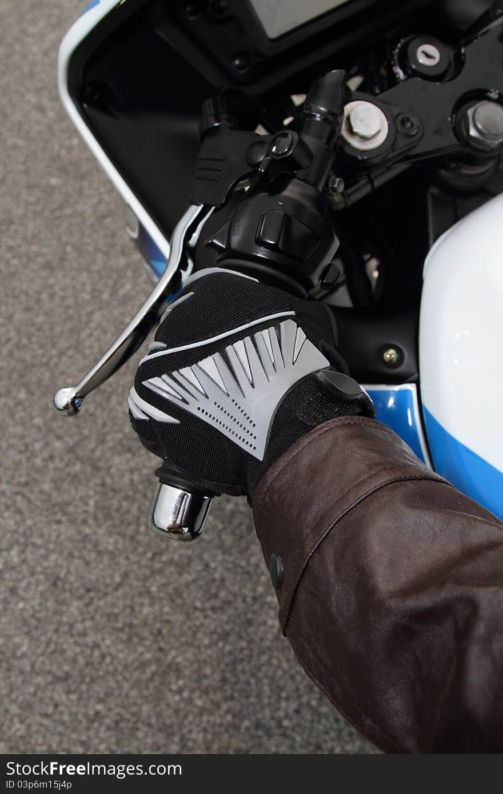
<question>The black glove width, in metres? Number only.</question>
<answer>0.125</answer>
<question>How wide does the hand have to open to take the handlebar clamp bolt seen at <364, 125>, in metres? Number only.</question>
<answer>0.031</answer>
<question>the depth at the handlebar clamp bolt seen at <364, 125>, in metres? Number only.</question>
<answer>0.557</answer>
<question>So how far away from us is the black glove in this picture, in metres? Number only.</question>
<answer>0.513</answer>
